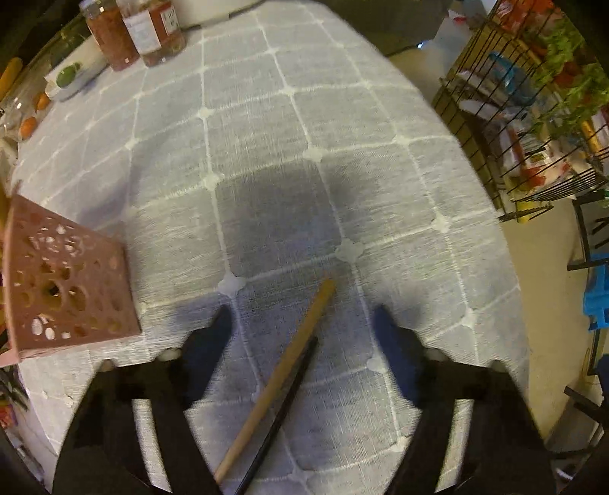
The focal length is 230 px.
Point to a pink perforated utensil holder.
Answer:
(64, 289)

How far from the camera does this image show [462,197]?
0.15 m

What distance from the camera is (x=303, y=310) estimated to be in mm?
133

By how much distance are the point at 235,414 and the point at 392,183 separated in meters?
0.19

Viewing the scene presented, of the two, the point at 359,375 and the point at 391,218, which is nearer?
the point at 359,375

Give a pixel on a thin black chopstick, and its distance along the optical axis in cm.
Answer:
(284, 413), 11.8 cm

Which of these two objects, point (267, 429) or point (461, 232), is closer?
point (267, 429)

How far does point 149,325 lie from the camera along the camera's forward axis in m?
0.13

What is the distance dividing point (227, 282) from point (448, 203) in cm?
16.4

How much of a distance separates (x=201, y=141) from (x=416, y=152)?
0.17 m

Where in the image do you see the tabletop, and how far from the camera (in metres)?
[266,133], 0.157 metres

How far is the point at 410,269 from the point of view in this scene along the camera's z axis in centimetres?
14.0

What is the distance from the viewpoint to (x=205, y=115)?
0.16 m

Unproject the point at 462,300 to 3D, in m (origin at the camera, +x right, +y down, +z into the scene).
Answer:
(0.112, 0.036, 0.135)

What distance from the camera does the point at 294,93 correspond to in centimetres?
16.6

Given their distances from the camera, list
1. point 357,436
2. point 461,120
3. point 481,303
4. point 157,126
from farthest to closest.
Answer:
1. point 461,120
2. point 157,126
3. point 481,303
4. point 357,436

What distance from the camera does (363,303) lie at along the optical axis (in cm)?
13.5

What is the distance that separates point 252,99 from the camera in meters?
0.16

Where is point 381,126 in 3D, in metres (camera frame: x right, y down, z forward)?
(0.062, -0.098, 0.163)

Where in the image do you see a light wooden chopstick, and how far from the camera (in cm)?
[281, 373], 12.2 cm

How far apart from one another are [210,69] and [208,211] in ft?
0.53
